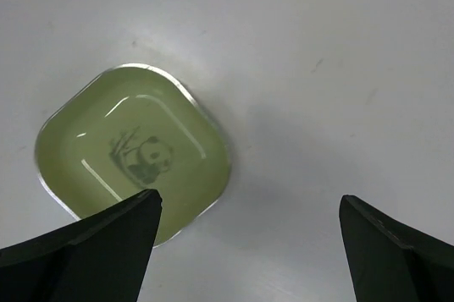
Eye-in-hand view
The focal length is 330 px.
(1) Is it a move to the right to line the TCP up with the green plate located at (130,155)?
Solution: no
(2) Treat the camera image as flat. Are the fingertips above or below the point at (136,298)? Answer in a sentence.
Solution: In the camera image, the fingertips are above the point at (136,298).
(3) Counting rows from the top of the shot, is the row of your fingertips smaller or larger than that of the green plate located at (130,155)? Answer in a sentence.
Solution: The row number is larger for the fingertips.
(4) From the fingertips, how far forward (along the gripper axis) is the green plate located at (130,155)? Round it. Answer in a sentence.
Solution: Along the gripper's pointing direction, the green plate located at (130,155) lies ahead of the fingertips by 12 cm.
